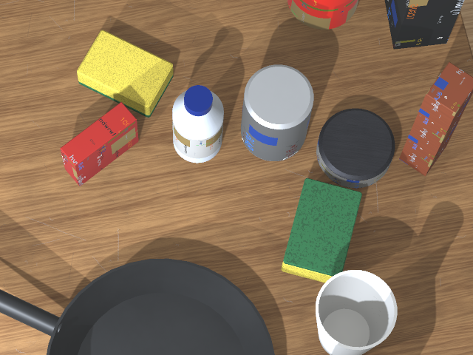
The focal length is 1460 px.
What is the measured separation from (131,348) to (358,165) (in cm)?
31.7

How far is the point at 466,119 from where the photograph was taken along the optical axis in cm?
165.7

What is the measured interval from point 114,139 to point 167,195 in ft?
0.311

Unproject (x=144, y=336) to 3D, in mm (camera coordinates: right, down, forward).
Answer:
(-99, 171, 1561)

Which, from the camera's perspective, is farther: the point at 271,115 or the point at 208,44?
the point at 208,44

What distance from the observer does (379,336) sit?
150.2cm

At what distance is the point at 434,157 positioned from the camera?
158.5cm

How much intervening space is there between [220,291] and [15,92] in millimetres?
333

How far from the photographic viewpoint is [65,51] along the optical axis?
1.668m

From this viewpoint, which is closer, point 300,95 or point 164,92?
point 300,95

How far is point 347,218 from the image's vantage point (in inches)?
61.92

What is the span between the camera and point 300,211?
5.163 ft

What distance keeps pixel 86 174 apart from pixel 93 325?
16.6cm

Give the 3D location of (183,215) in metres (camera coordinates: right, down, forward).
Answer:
(-0.058, 0.042, 1.610)

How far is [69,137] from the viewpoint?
163.5cm

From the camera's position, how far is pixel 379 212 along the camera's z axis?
5.309 feet

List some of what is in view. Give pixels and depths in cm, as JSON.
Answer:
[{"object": "box", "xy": [437, 118], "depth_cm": 148.5}, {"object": "can", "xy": [276, 112], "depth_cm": 153.4}]
